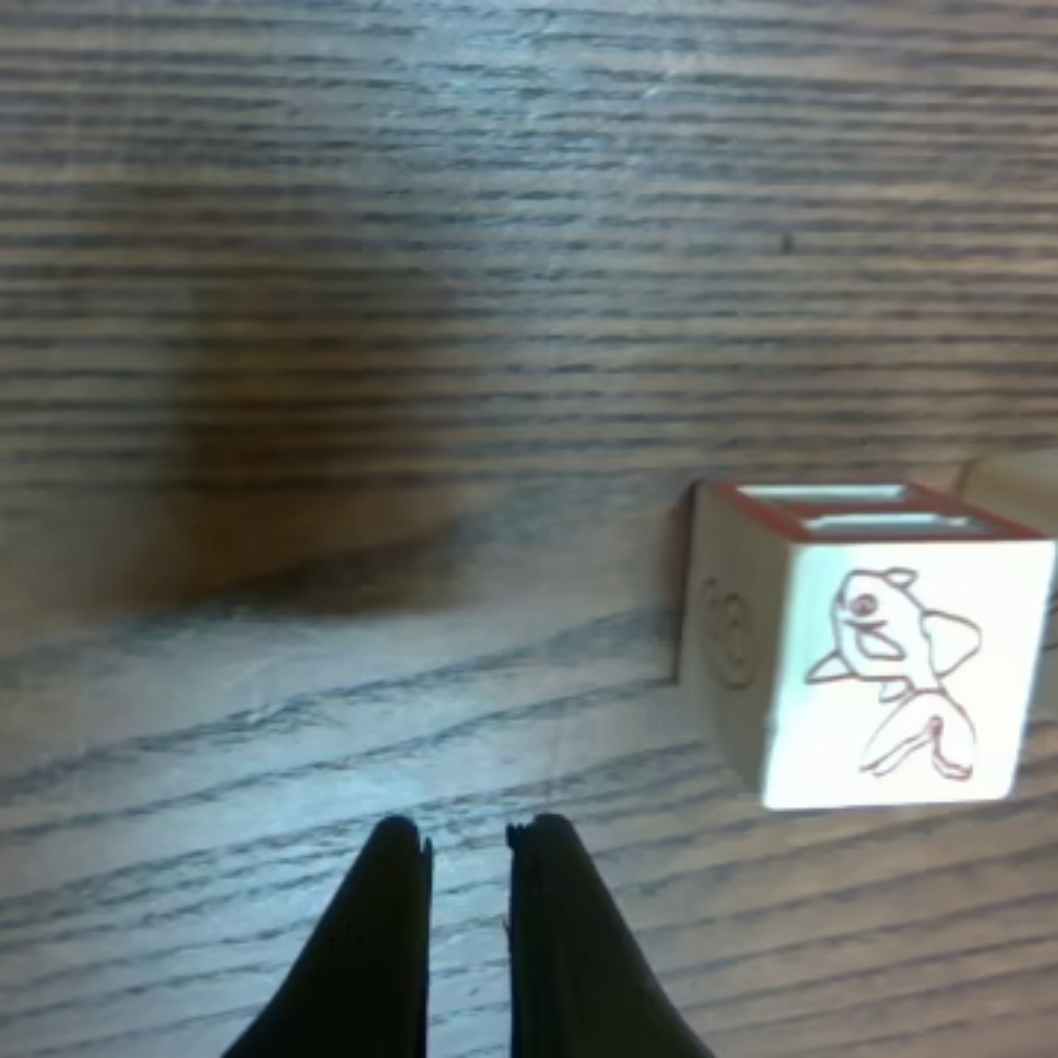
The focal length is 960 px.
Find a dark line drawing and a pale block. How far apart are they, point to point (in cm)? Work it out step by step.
Dark line drawing: pixel (903, 645), depth ~ 9.9 cm
Pale block: pixel (862, 598), depth ~ 9.7 cm
Offset across the image ~ 0.7 cm
Depth offset = 9.9 - 9.7 = 0.2 cm
Total distance = sqrt(offset across the image**2 + depth offset**2) = sqrt(0.7**2 + 0.2**2) = 0.7 cm
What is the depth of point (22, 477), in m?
0.114
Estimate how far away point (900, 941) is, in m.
0.148
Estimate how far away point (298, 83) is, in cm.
10.6
